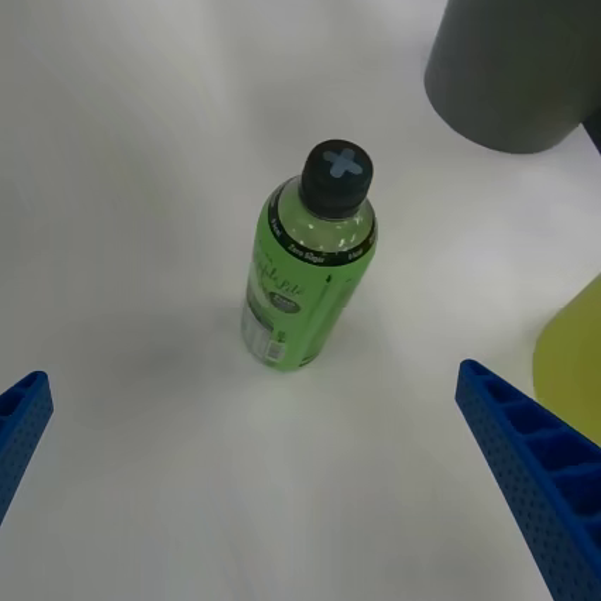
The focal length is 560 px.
Relative to the camera, the bottle near (308,250) sits at a depth of 264 millimetres.
For the black cap, the width is 29 millimetres.
The black cap near (333,178) lies at a distance from the bottle near (308,250) of about 42 millimetres.
